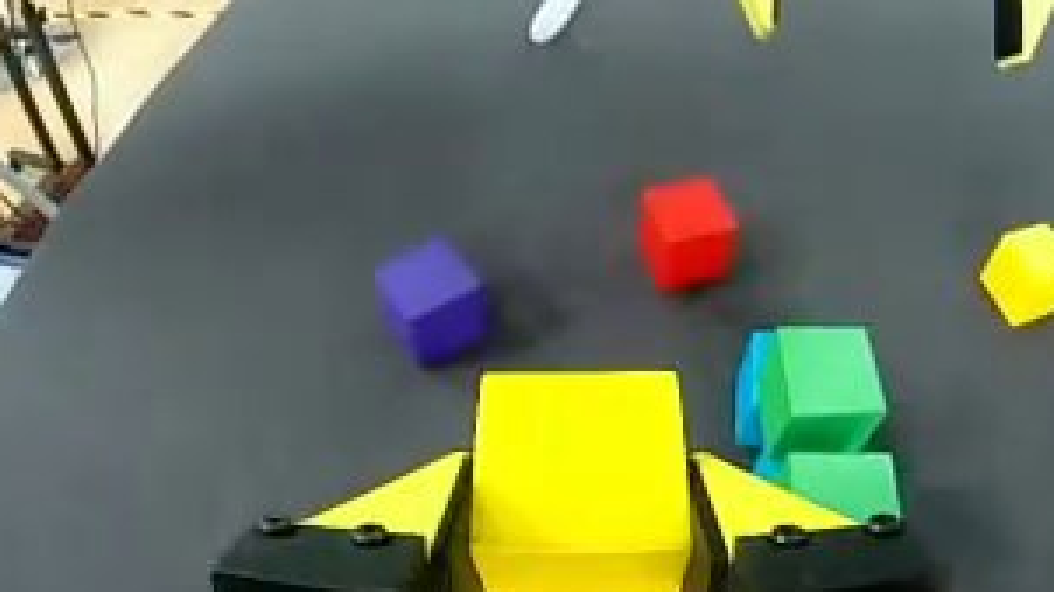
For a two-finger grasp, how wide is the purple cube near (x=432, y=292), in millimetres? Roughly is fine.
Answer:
~33 mm.
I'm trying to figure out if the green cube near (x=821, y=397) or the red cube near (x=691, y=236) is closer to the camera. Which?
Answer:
The green cube.
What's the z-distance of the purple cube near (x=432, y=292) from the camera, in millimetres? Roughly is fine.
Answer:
~253 mm.
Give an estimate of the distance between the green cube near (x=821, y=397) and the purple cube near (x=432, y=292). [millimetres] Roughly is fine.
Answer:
~136 mm.
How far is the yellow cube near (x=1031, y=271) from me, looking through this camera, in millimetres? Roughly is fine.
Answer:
~278 mm.
